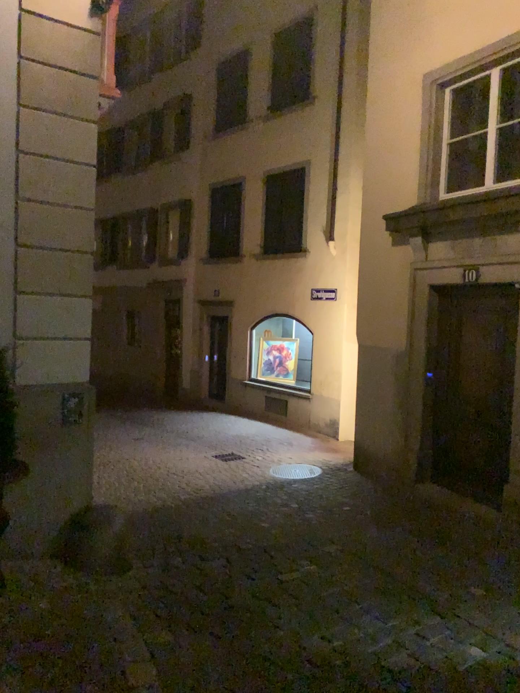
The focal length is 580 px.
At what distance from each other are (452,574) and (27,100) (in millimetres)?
4453

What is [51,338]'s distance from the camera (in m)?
4.06

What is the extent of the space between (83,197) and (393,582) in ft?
11.5

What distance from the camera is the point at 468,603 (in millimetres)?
3746

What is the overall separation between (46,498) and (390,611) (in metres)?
2.42

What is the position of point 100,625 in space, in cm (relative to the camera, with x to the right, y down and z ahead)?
(-91, 164, 331)

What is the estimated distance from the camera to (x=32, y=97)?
3902 mm

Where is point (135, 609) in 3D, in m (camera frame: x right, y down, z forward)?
(-0.76, 1.67, 3.56)

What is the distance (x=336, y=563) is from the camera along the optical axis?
14.4ft

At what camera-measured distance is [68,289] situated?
416 cm

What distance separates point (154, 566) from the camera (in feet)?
14.0

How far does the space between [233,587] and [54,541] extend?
132cm

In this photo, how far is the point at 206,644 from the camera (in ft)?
10.4

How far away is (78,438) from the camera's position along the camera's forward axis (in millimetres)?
4266

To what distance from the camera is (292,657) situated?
10.1ft

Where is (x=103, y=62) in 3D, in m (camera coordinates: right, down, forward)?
(-1.13, -2.00, 4.16)
